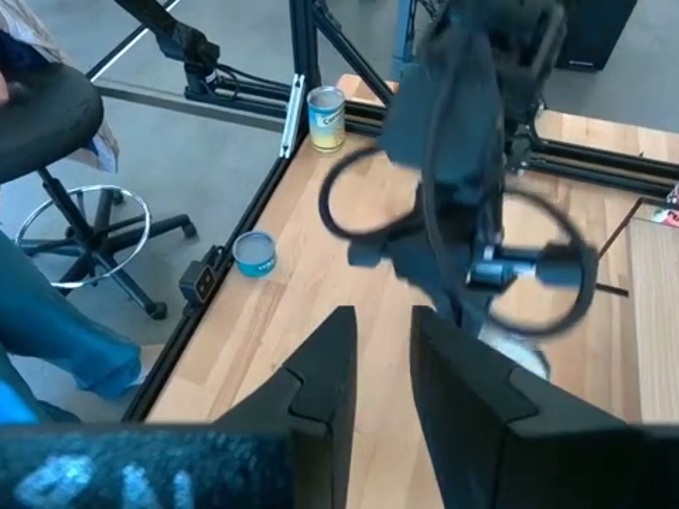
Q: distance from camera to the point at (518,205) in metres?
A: Looks like 0.79 metres.
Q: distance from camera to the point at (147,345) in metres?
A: Looks like 1.52 metres.
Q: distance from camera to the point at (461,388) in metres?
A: Looks like 0.07 metres.
